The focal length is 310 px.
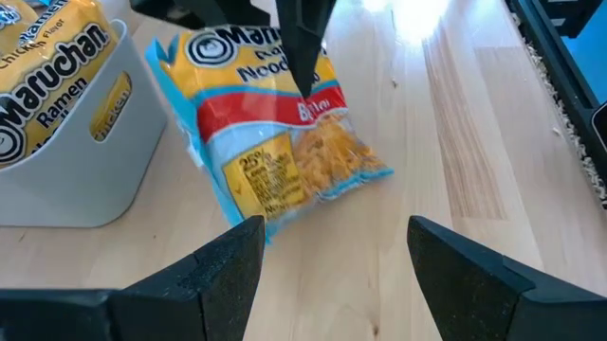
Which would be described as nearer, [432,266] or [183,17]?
[432,266]

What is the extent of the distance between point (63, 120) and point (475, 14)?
0.38m

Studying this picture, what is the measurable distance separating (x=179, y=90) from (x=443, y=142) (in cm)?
18.9

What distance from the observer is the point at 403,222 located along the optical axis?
201 millimetres

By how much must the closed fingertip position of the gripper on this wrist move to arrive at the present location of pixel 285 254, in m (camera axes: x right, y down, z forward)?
(-0.023, 0.032, 0.087)

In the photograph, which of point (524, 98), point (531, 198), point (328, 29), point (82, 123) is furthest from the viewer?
point (328, 29)

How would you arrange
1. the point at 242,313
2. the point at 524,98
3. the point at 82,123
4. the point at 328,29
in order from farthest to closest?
the point at 328,29, the point at 524,98, the point at 82,123, the point at 242,313

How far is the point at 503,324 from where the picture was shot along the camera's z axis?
61 millimetres

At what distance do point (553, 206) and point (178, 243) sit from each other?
0.25m

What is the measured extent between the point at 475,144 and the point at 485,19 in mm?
175

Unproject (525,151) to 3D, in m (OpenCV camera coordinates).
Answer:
(0.162, -0.017, 0.224)

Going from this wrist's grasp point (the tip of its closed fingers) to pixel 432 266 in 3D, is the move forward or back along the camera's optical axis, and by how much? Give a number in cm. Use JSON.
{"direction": "back", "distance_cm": 2.2}

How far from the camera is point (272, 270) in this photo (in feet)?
0.63

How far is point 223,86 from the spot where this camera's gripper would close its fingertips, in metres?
0.08

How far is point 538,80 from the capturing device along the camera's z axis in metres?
0.26

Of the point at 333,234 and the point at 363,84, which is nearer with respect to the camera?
the point at 333,234

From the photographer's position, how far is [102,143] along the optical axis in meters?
0.19

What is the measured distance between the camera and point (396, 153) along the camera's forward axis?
0.762 feet

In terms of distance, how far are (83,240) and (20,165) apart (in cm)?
8.6

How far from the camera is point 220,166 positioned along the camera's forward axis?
0.459ft

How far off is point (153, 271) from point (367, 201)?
0.489ft

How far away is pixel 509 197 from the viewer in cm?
20.4

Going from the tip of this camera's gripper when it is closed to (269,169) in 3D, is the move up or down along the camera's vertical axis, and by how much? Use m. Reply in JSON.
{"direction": "up", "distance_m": 0.021}

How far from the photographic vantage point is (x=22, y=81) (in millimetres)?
153

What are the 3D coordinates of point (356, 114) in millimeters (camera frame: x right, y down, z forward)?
(42, -50, 259)

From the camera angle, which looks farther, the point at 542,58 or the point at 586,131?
the point at 542,58

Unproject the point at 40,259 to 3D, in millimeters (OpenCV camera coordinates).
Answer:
(-184, 59, 210)
